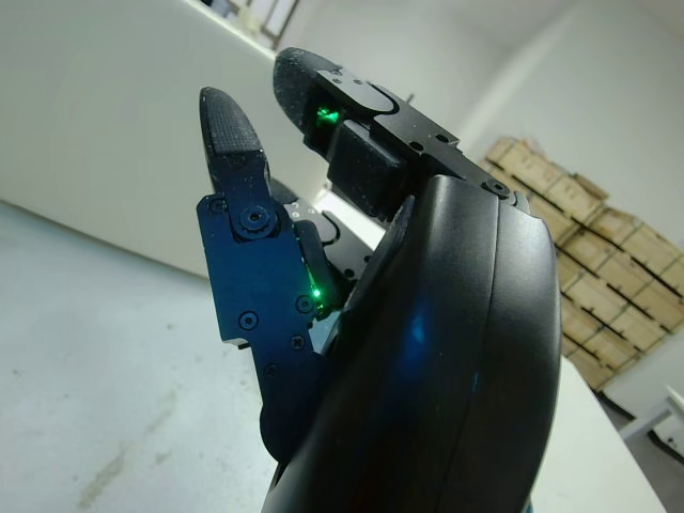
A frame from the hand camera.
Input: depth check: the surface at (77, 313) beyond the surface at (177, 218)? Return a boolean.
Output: False
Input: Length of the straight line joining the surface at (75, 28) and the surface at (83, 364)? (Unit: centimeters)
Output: 16.8
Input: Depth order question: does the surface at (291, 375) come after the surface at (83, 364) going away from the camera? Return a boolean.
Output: False
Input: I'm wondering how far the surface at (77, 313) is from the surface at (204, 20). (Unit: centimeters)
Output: 17.2
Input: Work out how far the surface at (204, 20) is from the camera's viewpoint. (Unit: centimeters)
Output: 16.5
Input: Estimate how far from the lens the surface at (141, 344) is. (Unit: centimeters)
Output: 18.5
